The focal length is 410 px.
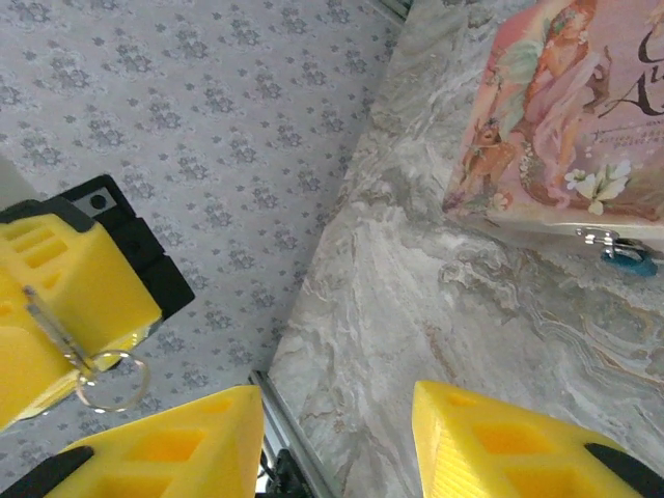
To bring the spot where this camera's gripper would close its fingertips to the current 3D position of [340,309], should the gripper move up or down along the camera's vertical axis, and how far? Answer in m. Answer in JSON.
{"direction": "down", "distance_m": 0.050}

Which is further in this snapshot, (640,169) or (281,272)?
(281,272)

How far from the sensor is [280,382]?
65.6 cm

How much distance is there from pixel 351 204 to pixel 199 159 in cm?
25.4

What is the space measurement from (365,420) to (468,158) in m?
0.307

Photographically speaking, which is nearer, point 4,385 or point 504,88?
point 4,385

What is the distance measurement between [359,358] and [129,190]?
425 millimetres

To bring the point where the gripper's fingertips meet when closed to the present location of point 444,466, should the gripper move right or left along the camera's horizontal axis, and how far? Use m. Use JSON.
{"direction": "right", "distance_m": 0.018}

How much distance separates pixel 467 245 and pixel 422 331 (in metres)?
0.101

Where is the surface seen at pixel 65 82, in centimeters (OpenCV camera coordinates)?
(-37.0, -22.9, 55.3)

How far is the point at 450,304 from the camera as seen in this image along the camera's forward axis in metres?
0.406

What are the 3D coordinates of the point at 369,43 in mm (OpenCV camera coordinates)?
(65, -373, 732)

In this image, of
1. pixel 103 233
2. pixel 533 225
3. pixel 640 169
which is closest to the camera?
pixel 103 233

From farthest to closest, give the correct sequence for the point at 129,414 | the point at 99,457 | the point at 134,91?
the point at 129,414, the point at 134,91, the point at 99,457

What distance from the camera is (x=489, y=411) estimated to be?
0.244ft

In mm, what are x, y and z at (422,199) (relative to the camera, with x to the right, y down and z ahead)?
(108, -59, 493)

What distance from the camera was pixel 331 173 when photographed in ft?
2.467

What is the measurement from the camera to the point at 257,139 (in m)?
0.681

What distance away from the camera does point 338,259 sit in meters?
0.620

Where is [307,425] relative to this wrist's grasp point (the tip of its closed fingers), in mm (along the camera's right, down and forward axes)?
(-37, 207, 459)

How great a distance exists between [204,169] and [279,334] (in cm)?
33.2

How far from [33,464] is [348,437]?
45.9 cm

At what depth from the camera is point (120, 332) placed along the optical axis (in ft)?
0.368

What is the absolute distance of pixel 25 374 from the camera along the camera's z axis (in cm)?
9.2

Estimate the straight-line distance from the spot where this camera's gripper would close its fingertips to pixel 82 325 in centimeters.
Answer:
6.8

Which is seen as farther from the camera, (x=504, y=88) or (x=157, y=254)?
(x=504, y=88)

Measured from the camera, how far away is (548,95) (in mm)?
276
